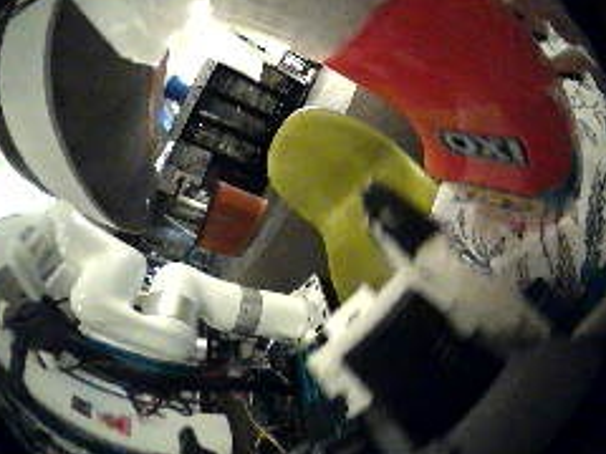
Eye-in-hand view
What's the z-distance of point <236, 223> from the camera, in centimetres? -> 288.7 cm.
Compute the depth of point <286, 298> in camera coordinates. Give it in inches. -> 15.7 in.
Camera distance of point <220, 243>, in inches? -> 120.2 in.
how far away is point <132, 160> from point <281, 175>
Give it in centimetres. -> 342.5 cm.
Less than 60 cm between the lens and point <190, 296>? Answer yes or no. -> Yes.
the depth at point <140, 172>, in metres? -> 2.919 m.
